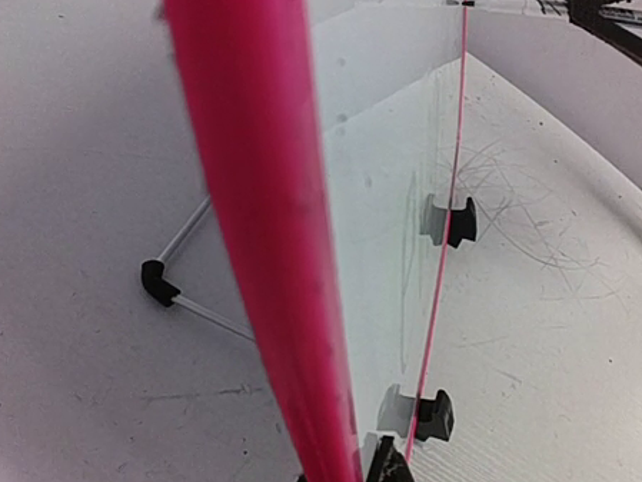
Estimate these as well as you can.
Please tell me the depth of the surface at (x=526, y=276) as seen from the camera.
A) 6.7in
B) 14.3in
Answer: B)
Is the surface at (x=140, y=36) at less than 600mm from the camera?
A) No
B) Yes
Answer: B)
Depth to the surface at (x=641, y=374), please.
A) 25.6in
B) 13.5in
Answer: B)
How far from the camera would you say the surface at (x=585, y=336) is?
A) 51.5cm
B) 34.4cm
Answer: B)
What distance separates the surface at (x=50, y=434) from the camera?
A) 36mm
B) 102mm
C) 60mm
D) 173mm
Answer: D)
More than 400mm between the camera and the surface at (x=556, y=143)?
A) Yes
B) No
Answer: A)
